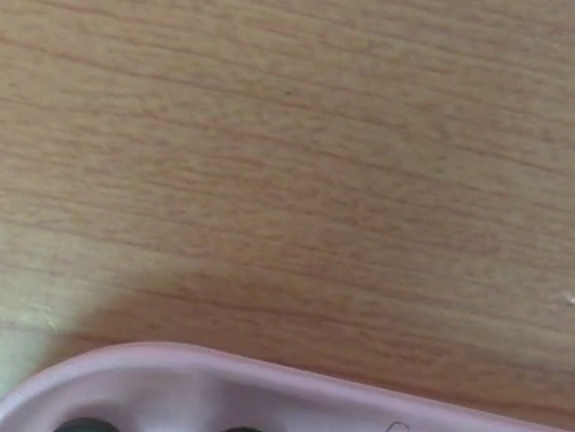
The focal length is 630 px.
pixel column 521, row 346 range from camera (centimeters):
10.7
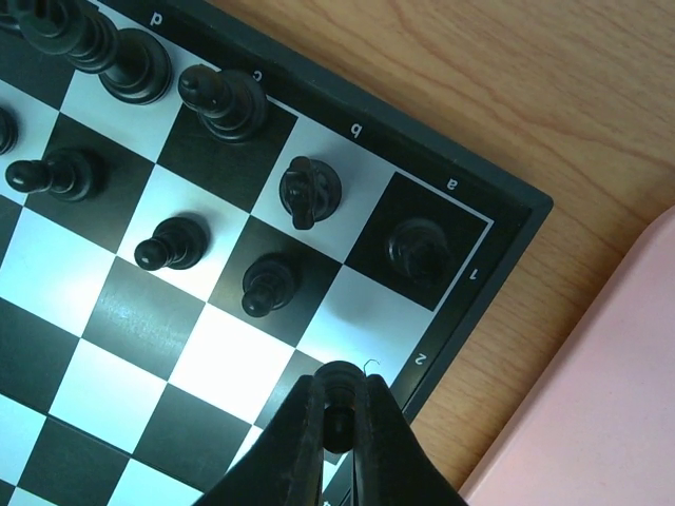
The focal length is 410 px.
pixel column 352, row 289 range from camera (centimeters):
12.6
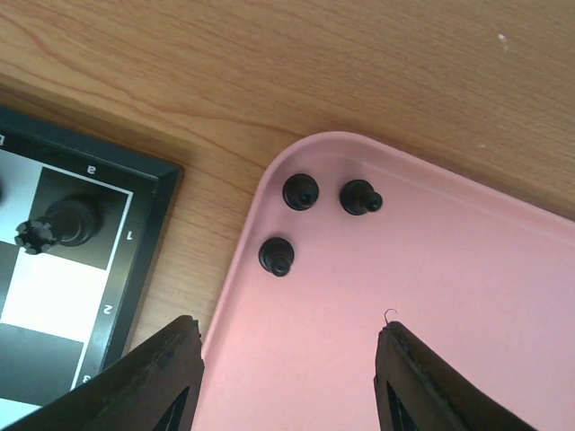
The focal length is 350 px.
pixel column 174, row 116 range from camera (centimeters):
14.5
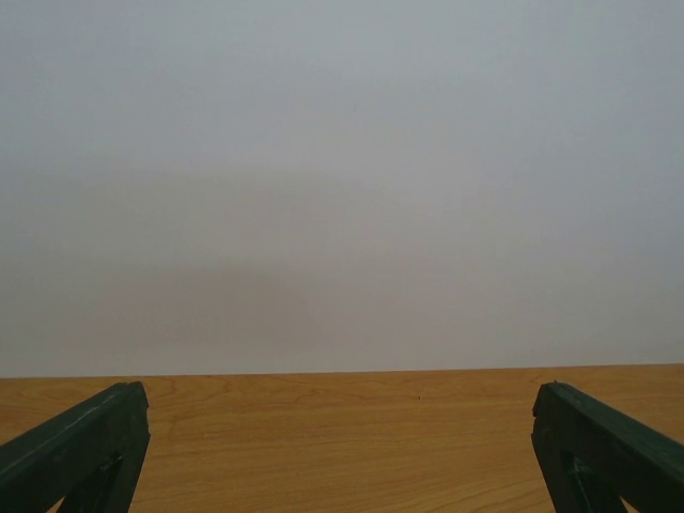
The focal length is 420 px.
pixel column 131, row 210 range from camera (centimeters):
39.6
